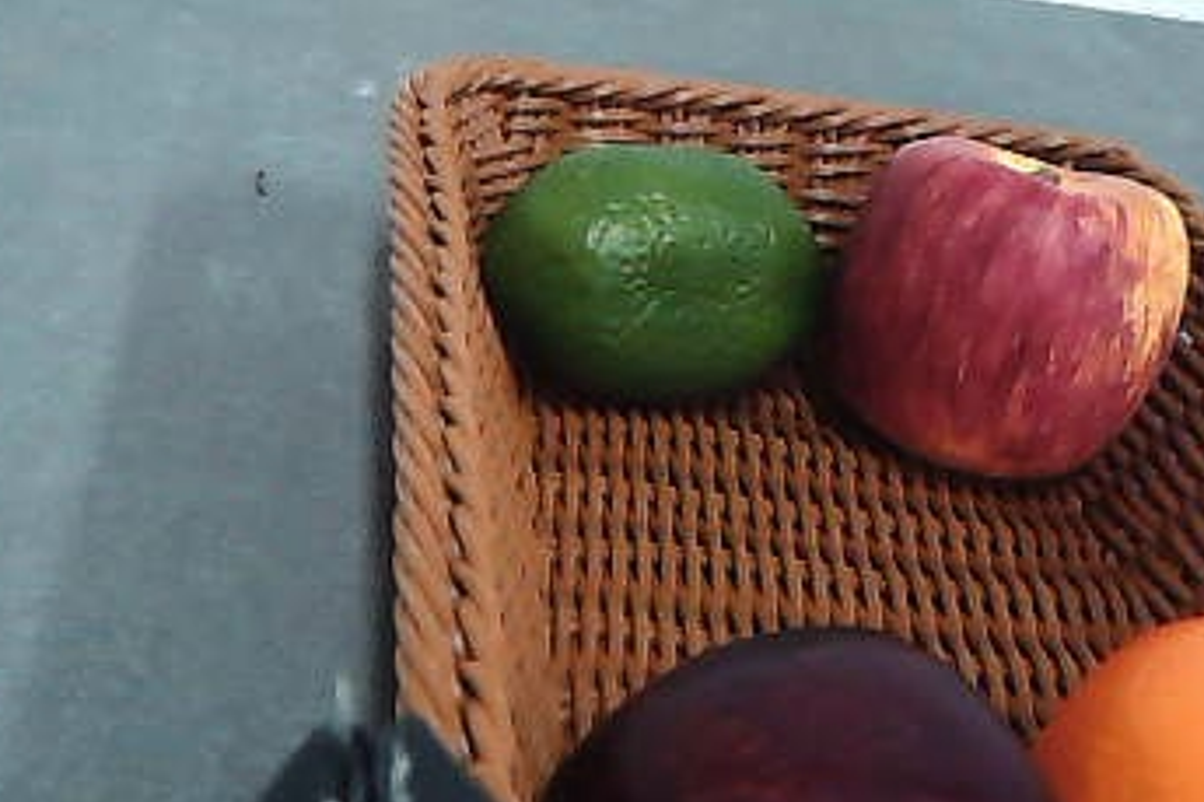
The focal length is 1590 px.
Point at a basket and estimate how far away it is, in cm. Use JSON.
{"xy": [586, 544], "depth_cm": 32.3}
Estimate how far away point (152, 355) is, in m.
0.381
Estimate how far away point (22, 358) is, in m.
0.372
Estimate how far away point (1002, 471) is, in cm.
34.4
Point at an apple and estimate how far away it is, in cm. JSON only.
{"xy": [1013, 285], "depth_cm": 32.5}
